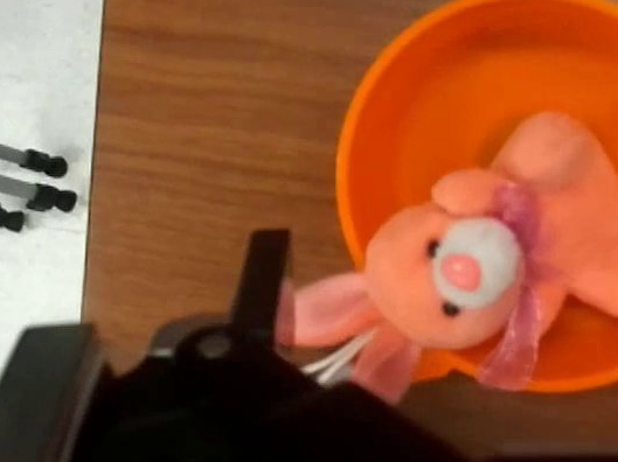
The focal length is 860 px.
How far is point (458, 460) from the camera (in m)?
0.086
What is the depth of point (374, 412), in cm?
9.3
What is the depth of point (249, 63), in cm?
24.2
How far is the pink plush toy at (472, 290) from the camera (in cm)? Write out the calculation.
True span ≈ 4.7 cm
Edges: (420, 204), (528, 382)
Span in pixels = √((528 - 420)² + (382 - 204)²) = 208 px
Distance = focal length · true span / span in pixels = 860 · 4.7 / 208 = 19.4 cm
